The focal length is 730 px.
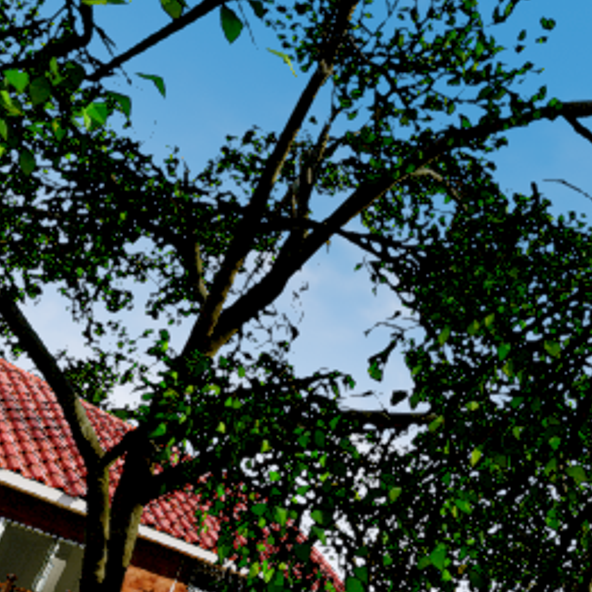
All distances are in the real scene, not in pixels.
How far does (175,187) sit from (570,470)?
948 centimetres

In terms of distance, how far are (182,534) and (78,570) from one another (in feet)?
16.5

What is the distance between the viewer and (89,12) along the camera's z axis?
8.71ft

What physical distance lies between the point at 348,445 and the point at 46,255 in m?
8.38

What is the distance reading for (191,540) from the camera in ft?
64.8

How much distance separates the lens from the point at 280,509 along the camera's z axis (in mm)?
3594

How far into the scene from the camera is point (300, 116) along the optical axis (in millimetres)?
9511

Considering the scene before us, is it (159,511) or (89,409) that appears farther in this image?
(89,409)

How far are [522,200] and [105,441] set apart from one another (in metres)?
14.6

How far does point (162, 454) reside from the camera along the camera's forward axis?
231 inches

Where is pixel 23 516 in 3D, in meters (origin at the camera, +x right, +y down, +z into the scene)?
(-5.67, 4.64, 17.49)

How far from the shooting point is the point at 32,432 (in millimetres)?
19205

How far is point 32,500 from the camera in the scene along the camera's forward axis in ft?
57.9

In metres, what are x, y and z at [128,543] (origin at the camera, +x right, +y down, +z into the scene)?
(-1.96, 3.00, 9.81)

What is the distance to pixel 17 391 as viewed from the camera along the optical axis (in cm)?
2089

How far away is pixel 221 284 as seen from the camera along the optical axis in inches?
412

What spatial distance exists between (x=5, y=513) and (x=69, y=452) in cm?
259

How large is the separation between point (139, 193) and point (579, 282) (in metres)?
9.39

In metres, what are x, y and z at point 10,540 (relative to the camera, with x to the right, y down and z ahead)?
(-8.74, 7.59, 25.81)
